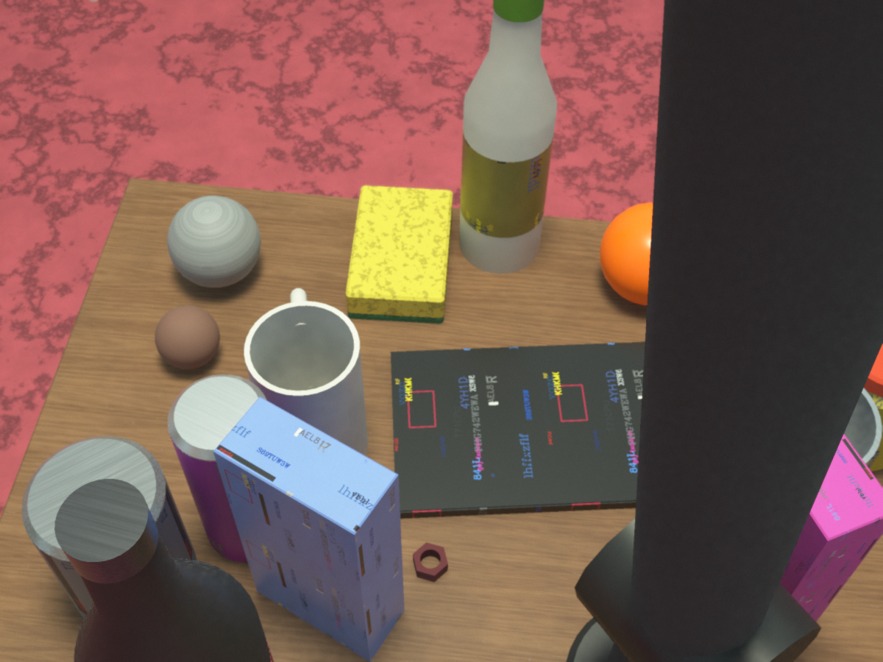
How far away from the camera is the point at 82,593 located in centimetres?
59.9

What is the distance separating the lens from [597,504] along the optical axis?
0.695m

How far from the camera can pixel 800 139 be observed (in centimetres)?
18.4

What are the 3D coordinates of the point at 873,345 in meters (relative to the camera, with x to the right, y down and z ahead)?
(0.100, 0.003, 0.259)

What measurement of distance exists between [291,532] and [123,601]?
17.4 cm

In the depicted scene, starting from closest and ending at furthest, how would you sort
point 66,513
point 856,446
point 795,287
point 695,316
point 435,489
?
point 795,287, point 695,316, point 66,513, point 856,446, point 435,489

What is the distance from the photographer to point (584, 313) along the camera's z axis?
791 millimetres

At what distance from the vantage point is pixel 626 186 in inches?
66.68

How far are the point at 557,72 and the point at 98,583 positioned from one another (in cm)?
158.8

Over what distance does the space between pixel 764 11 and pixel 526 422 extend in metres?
0.570

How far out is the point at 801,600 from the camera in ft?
1.817

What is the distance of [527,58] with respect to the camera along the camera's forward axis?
0.669 m

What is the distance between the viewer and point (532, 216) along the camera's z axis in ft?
2.530

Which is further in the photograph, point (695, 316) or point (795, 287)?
point (695, 316)

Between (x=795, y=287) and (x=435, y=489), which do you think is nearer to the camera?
(x=795, y=287)

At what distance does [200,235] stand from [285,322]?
128mm

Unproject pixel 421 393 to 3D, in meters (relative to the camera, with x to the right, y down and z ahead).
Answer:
(-0.013, 0.041, 0.739)
